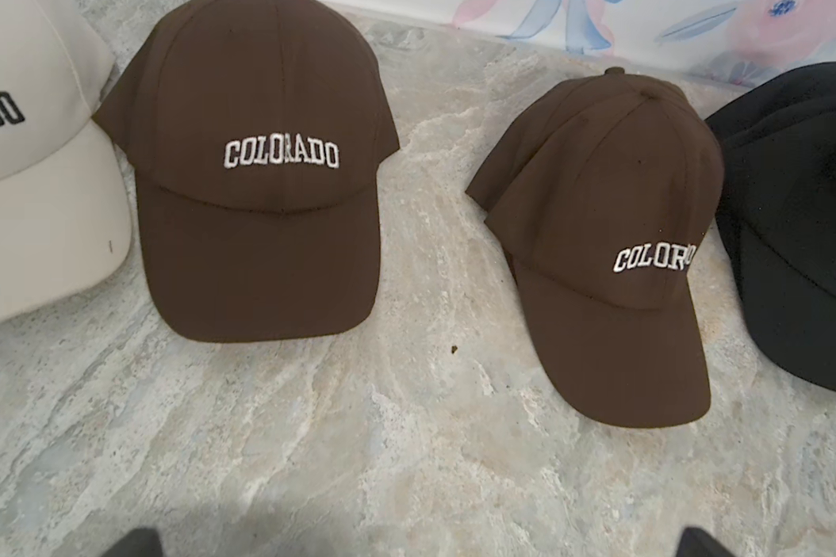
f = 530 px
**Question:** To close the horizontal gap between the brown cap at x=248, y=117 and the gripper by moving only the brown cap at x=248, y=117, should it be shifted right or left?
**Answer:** Right

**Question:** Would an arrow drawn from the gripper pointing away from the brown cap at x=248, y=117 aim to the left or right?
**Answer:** Right

